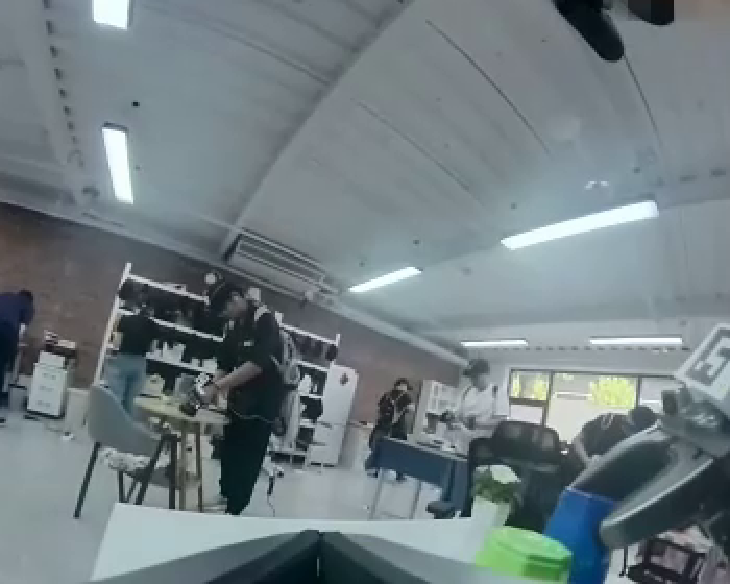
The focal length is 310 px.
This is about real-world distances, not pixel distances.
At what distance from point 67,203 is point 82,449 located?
3346 mm

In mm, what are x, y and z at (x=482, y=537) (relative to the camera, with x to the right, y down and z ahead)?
(268, 486, 516)

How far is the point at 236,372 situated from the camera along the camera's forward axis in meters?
1.631

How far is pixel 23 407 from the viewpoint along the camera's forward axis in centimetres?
219.0

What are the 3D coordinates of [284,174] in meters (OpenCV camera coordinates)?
(-0.711, -1.118, 2.925)

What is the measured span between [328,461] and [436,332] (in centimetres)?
260.3

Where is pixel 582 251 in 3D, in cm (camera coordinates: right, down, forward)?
(215.3, -49.6, 299.3)

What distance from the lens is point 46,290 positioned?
2.905 meters

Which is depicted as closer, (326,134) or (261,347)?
(261,347)

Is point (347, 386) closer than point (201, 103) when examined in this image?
No

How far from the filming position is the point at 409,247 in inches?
149.34

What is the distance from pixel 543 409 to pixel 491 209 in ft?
10.288

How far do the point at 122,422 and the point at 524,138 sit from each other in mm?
2894

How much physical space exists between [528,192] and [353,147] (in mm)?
1435

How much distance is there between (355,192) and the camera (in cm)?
307.1

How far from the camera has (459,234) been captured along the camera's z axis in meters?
3.379

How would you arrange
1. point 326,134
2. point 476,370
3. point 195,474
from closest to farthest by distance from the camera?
point 195,474
point 326,134
point 476,370

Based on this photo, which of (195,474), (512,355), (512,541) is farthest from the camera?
(512,355)

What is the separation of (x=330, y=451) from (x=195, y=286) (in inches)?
122.18

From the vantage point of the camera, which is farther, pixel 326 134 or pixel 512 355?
pixel 512 355

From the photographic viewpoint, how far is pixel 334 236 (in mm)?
3883

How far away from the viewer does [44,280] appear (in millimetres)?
2914

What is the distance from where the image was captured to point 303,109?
2.239 metres
